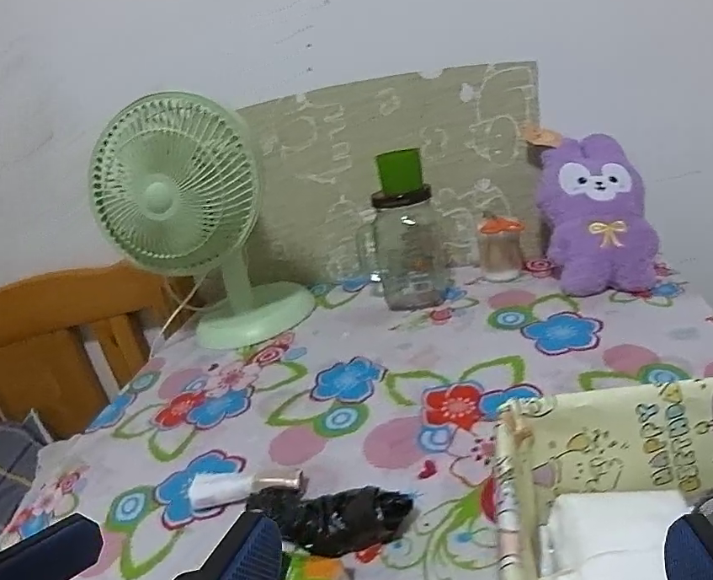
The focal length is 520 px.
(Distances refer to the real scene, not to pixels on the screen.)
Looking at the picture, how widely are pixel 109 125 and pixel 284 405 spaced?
0.373 m

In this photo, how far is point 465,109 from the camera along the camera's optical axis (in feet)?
2.170

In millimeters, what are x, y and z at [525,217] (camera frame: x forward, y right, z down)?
(695, 231, -105)

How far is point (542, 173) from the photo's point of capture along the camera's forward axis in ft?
2.035

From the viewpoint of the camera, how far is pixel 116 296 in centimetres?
83.2

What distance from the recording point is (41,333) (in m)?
0.905

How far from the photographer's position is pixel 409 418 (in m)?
0.417

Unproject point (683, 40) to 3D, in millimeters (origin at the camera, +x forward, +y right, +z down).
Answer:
(552, 416, -368)

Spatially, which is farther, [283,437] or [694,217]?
[694,217]

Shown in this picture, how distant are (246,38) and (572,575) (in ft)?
2.435

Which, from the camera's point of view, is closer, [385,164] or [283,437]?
[283,437]

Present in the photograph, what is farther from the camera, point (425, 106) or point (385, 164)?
point (425, 106)

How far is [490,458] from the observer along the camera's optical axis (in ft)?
1.137

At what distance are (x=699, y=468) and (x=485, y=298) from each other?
0.394 metres

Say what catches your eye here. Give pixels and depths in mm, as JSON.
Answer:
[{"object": "purple plush", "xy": [598, 222], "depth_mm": 549}, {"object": "folded white cloth", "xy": [611, 550], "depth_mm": 178}, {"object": "yellow cartoon-print fabric box", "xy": [670, 424], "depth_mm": 220}]

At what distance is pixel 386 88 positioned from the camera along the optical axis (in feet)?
2.208

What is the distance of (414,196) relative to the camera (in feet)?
1.903

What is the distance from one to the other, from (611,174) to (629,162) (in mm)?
47
